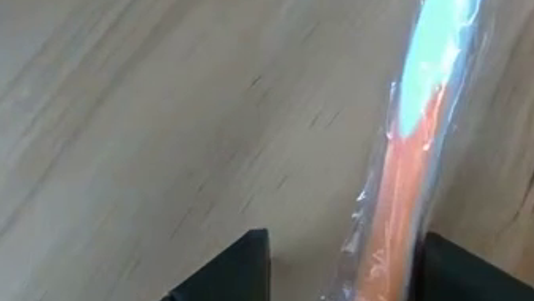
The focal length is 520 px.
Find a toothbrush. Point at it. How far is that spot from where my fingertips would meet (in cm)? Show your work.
Where the fingertips would meet: pixel (338, 264), depth ≈ 11.0 cm
Toothbrush: pixel (434, 73), depth ≈ 12.0 cm
Ahead = object depth − fingertip depth = 12.0 − 11.0 = 1.0 cm
Right of the fingertips ≈ 2.4 cm
Down from the fingertips ≈ -4.3 cm
Distance = √(ahead² + right² + down²) = √(1.0² + 2.4² + (-4.3)²) = 5.0 cm
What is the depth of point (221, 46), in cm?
12.3
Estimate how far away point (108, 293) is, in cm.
11.2
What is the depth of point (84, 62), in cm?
12.2
